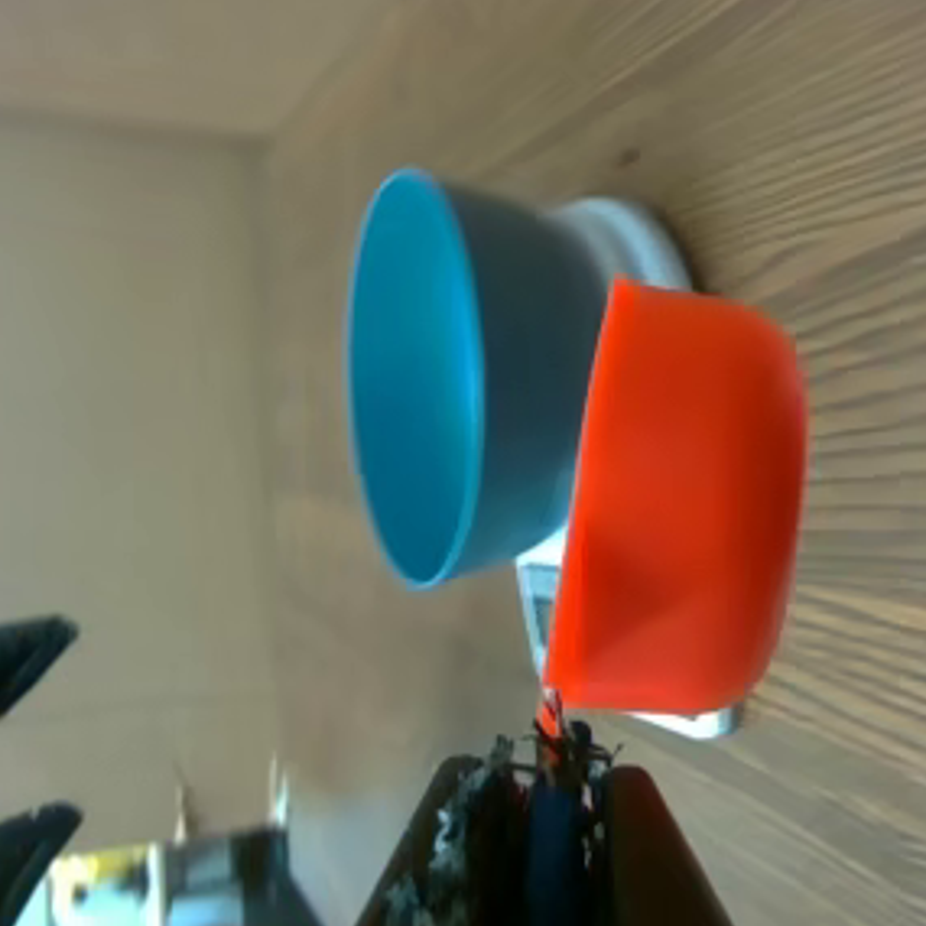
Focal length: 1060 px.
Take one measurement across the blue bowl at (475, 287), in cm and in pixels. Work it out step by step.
Real size ~ 15.9 cm
Edge pixels: (424, 585), (495, 198)
Size in the image = sqrt((495 - 424)**2 + (585 - 198)**2) = 393 px
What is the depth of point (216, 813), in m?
1.12
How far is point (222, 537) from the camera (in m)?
1.13
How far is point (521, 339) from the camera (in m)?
0.36
